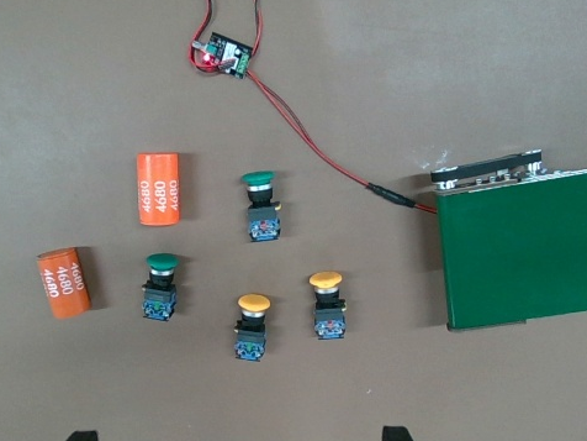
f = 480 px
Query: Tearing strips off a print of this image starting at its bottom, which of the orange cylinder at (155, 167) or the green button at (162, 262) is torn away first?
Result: the green button
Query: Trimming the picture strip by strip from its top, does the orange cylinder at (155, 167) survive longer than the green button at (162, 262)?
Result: no
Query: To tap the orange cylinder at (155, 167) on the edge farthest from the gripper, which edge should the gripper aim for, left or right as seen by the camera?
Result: left
